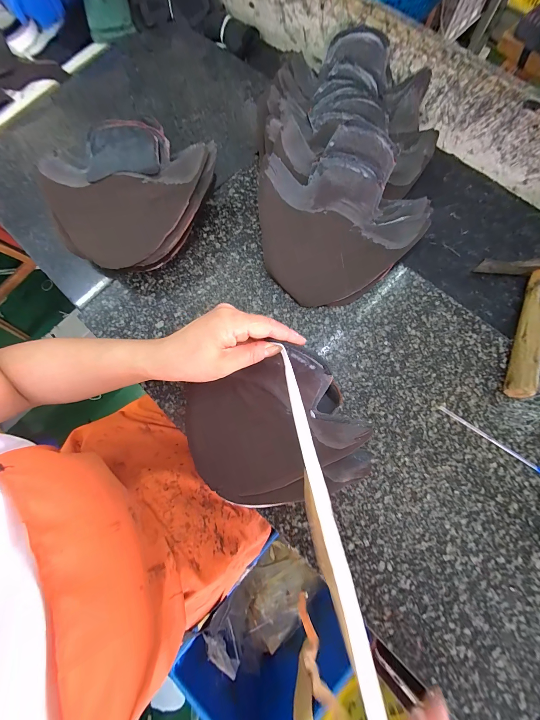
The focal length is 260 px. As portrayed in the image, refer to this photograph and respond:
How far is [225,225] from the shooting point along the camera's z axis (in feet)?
1.239

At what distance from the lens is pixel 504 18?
47.46 inches

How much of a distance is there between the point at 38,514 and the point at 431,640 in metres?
0.369

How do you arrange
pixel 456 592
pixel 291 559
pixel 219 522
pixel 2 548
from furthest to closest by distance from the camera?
pixel 291 559 → pixel 219 522 → pixel 456 592 → pixel 2 548

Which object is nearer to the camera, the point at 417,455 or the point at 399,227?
the point at 417,455

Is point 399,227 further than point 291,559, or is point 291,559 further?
point 291,559

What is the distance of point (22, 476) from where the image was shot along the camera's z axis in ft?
0.653

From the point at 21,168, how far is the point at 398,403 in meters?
0.662

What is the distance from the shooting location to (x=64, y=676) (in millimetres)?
154

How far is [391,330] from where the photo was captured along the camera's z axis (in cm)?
33.0

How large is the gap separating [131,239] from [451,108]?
46.7 cm

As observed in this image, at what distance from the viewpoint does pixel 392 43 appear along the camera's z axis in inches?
14.02

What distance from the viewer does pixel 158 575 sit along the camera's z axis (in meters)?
0.257

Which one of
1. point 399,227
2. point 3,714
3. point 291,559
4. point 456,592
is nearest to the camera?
point 3,714

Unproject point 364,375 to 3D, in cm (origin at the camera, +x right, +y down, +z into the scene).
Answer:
(11.4, 1.9, 31.9)

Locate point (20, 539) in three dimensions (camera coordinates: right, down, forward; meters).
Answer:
(-0.164, 0.118, 0.174)

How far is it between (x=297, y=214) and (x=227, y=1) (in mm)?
492

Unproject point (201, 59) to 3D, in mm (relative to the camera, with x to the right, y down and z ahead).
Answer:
(-117, -516, 453)

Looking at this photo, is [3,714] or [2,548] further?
[2,548]

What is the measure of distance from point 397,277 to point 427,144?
0.665 feet

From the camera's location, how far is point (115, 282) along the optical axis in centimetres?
36.4

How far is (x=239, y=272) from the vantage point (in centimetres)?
35.9

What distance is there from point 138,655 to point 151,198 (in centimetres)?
45.4
